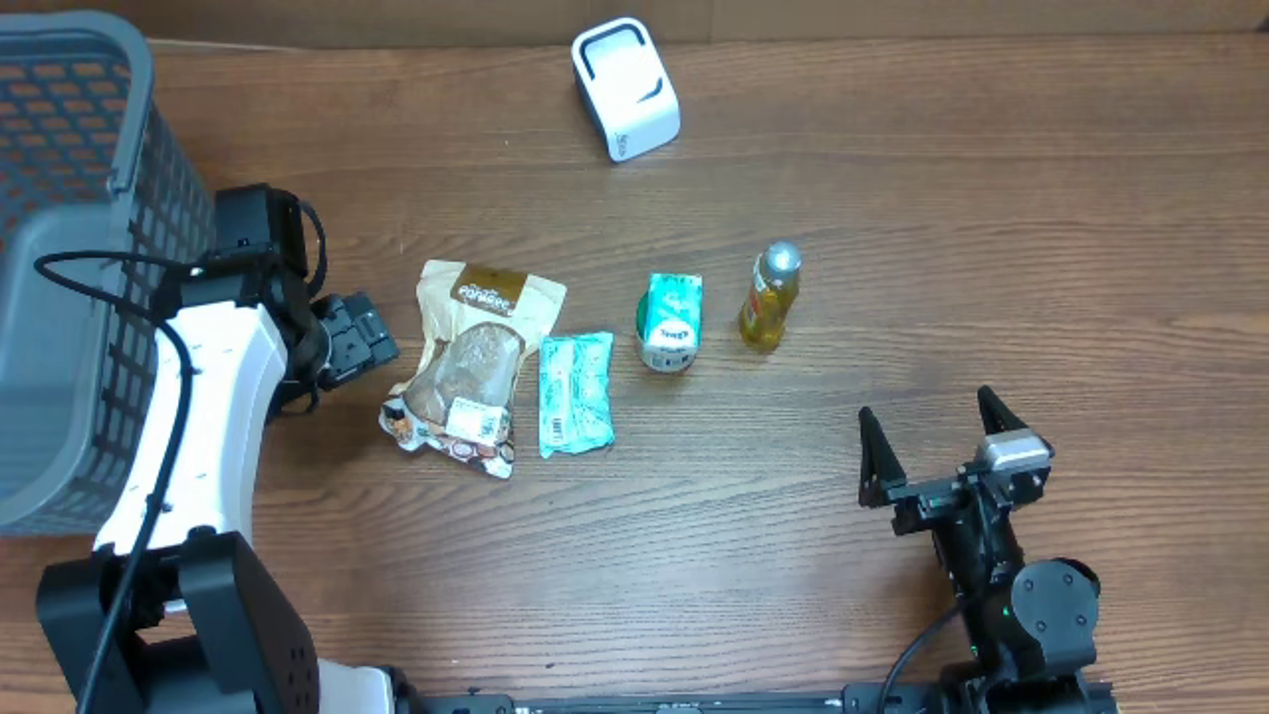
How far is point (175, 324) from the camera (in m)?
0.54
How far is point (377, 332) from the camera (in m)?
0.78
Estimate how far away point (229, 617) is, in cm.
41.9
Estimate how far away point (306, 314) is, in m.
0.62
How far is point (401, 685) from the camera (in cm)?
71.1
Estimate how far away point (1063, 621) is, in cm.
58.6
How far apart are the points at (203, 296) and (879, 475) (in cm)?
49.2
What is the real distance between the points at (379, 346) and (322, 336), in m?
0.08
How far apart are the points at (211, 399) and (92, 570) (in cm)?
11.0
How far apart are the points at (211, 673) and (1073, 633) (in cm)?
50.8
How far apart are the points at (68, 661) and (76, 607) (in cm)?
2.9
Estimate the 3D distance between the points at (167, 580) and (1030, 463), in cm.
60.6
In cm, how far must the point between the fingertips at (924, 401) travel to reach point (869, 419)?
5.3
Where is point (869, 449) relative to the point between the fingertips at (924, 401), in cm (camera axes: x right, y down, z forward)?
-4.8, 3.9, -0.7
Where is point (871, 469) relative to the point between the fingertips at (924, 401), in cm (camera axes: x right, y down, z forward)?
-4.6, 5.5, -0.7
